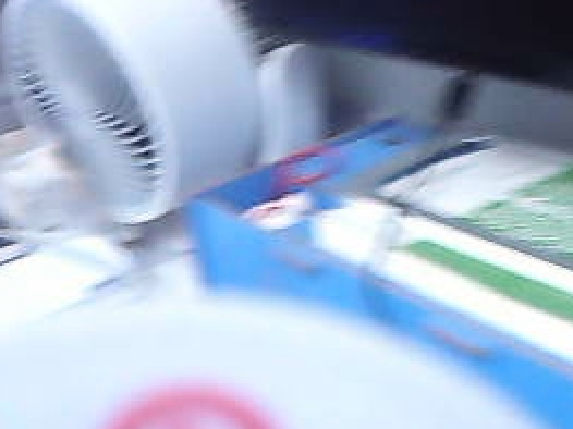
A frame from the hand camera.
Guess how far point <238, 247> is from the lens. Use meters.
Around 0.641 meters.
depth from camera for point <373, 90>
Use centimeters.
Around 78.2 centimeters.
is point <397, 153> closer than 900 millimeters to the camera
Yes.
